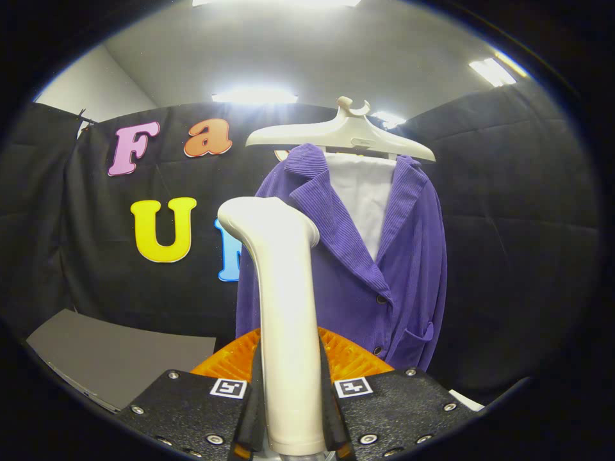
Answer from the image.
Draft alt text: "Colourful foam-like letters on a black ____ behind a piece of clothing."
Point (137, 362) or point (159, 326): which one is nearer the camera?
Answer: point (137, 362)
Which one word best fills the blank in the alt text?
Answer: Curtain
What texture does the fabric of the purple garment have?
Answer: Fine ribbed lines, like corduroy
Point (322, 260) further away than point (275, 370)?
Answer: yes
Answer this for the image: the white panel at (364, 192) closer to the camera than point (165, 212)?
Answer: yes
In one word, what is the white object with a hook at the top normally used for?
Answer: Hanging
